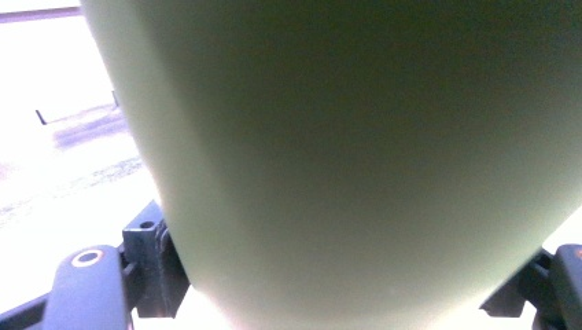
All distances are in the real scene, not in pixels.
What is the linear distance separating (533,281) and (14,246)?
0.411 m

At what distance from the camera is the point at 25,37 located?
44.88 inches

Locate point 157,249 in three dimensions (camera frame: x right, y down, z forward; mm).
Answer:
(-31, 20, 69)

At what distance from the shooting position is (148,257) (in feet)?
0.227

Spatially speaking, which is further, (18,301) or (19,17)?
(19,17)

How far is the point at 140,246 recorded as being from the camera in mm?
68

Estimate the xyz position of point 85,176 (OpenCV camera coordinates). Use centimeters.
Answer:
(-97.4, 5.4, 140.3)

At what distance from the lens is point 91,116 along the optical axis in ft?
6.188

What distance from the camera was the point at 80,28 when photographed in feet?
4.025

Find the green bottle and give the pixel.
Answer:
(357, 150)

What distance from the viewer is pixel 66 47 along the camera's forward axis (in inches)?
48.72

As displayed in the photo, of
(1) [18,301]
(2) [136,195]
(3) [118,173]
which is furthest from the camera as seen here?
(3) [118,173]

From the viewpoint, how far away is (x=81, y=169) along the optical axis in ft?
4.727

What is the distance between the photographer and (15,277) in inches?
10.67

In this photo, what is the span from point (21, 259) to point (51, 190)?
129.0cm

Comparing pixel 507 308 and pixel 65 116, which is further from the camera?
pixel 65 116

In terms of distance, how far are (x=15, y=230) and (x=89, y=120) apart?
1834 mm

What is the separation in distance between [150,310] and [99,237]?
29.1cm
